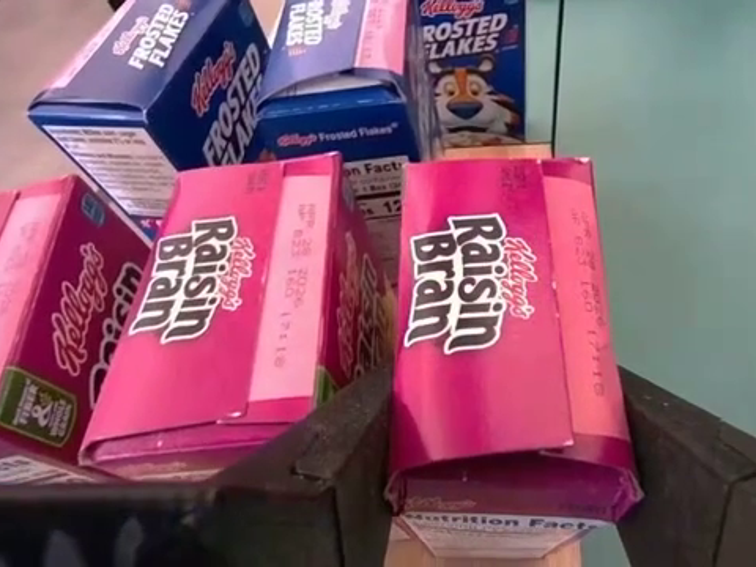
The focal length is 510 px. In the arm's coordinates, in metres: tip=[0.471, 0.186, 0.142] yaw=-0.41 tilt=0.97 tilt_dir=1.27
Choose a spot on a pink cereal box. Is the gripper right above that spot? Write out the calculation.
Pink cereal box: at (501, 339)
Going straight down, the gripper lands at: (497, 378)
Gap right in the picture ≈ 0.003 m
Gap up in the picture ≈ -0.006 m, after correcting for the viewing angle (in raw pixels, the point is above the landing spot)
Picture right, in the arm's axes = (cos(yaw), sin(yaw)) = (cos(-0.41), sin(-0.41)) = (0.917, -0.399)
Picture up, in the arm's axes = (-sin(yaw), cos(yaw)) = (0.399, 0.917)
Move = gap right * picture right + gap up * picture up = 0.003 * (0.917, -0.399) + (-0.006) * (0.399, 0.917) = (0.000, -0.007) m
New position = tip + move = (0.471, 0.186) + (0.000, -0.007) = (0.471, 0.179) m
Distance to move = sqrt(0.000^2 + (-0.007)^2) = 0.007 m
Lined up (within 0.02 m)? 0.007 < 0.02, so yes
